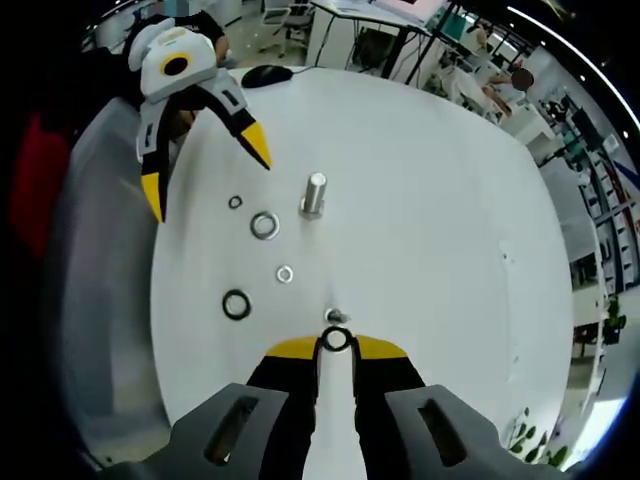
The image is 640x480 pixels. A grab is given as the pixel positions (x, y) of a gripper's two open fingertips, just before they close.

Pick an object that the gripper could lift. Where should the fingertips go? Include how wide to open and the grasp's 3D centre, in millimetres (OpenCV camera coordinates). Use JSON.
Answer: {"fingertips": [[297, 184], [329, 209]], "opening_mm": 47, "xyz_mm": [-15, -53, 229]}

